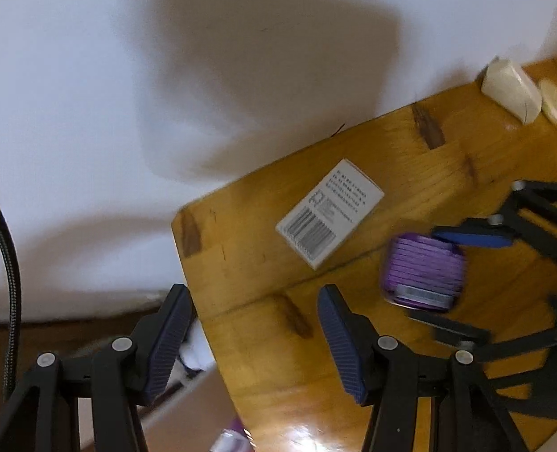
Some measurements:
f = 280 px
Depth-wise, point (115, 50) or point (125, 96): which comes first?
point (115, 50)
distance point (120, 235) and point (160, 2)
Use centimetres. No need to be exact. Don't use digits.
nineteen centimetres
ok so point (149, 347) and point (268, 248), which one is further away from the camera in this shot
point (268, 248)
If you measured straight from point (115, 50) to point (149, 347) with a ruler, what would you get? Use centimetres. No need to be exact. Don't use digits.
ten centimetres
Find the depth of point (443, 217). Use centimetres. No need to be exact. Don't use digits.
seventeen centimetres
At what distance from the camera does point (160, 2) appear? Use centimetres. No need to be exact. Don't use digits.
six centimetres
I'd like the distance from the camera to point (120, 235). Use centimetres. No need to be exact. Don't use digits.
twenty centimetres
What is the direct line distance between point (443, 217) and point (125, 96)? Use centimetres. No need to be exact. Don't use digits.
twenty centimetres
